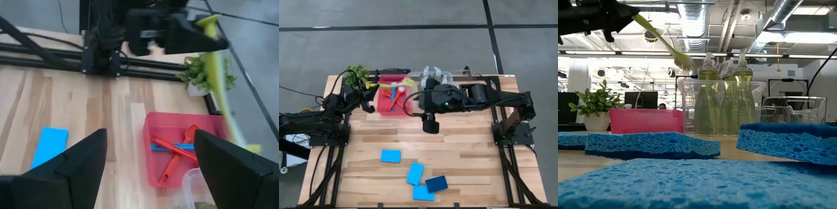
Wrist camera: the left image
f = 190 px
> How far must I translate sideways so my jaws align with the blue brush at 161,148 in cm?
right: 6.8 cm
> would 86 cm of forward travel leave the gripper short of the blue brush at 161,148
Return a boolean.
false
